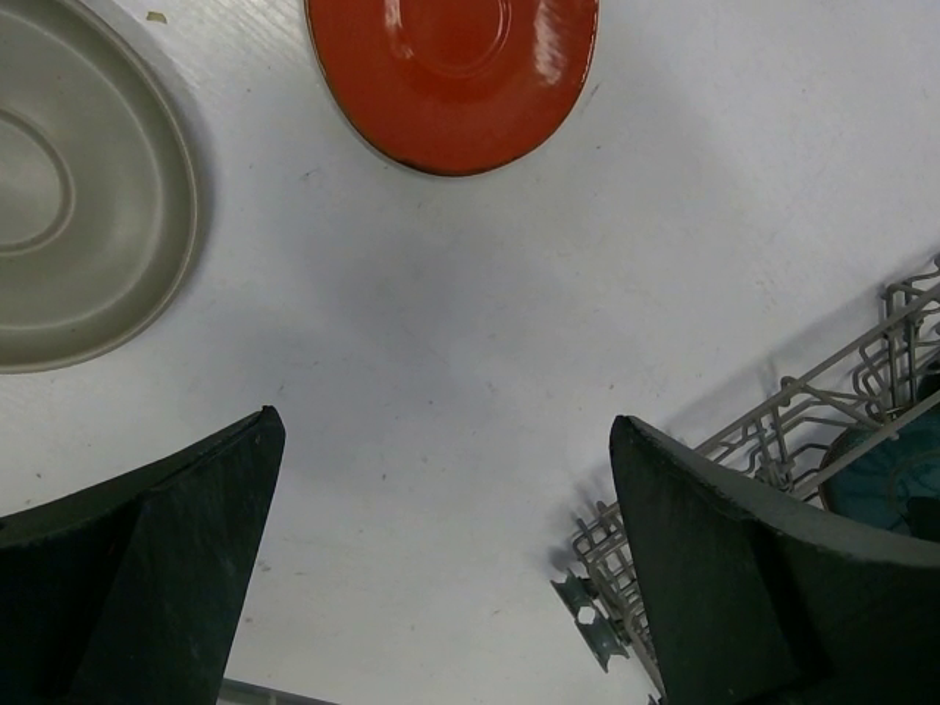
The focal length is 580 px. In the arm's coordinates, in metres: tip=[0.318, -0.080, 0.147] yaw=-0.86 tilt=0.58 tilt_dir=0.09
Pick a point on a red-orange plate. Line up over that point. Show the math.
Red-orange plate: at (456, 74)
Where the gripper would land: (353, 279)
Gap right in the image ≈ 0.046 m
Gap up in the image ≈ 0.087 m
Image right, in the arm's axes = (cos(yaw), sin(yaw)) = (cos(-0.86), sin(-0.86)) = (0.652, -0.758)
Image up, in the arm's axes = (-sin(yaw), cos(yaw)) = (0.758, 0.652)
Move = gap right · image right + gap up · image up = 0.046 · (0.652, -0.758) + 0.087 · (0.758, 0.652) = (0.096, 0.022) m
Target = tip + move = (0.318, -0.080) + (0.096, 0.022) = (0.414, -0.058) m
Length of the move = √(0.096² + 0.022²) = 0.098 m
Lined up already (within 0.02 m)? 0.098 ≥ 0.02, so no
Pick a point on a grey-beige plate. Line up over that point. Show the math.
Grey-beige plate: at (74, 191)
Where the gripper would land: (353, 279)
Gap right in the image ≈ -0.102 m
Gap up in the image ≈ 0.046 m
Image right, in the arm's axes = (cos(yaw), sin(yaw)) = (cos(-0.86), sin(-0.86)) = (0.652, -0.758)
Image up, in the arm's axes = (-sin(yaw), cos(yaw)) = (0.758, 0.652)
Move = gap right · image right + gap up · image up = -0.102 · (0.652, -0.758) + 0.046 · (0.758, 0.652) = (-0.032, 0.107) m
Target = tip + move = (0.318, -0.080) + (-0.032, 0.107) = (0.286, 0.027) m
Length of the move = √((-0.032)² + 0.107²) = 0.112 m
Lined up already (within 0.02 m)? 0.112 ≥ 0.02, so no
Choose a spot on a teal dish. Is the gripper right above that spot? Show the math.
Teal dish: at (896, 478)
Where the gripper would land: (353, 279)
Gap right in the image ≈ 0.331 m
Gap up in the image ≈ -0.146 m
Image right, in the arm's axes = (cos(yaw), sin(yaw)) = (cos(-0.86), sin(-0.86)) = (0.652, -0.758)
Image up, in the arm's axes = (-sin(yaw), cos(yaw)) = (0.758, 0.652)
Move = gap right · image right + gap up · image up = 0.331 · (0.652, -0.758) + (-0.146) · (0.758, 0.652) = (0.105, -0.346) m
Target = tip + move = (0.318, -0.080) + (0.105, -0.346) = (0.423, -0.426) m
Length of the move = √(0.105² + (-0.346)²) = 0.362 m
Lined up (within 0.02 m)? 0.362 ≥ 0.02, so no
